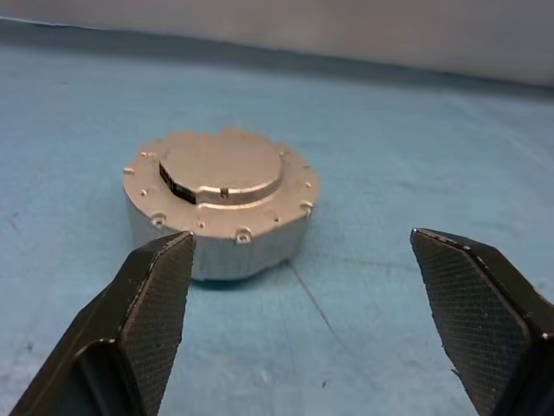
The true width of the lid is 10 cm.
The scene depth at the lid is 18 cm.
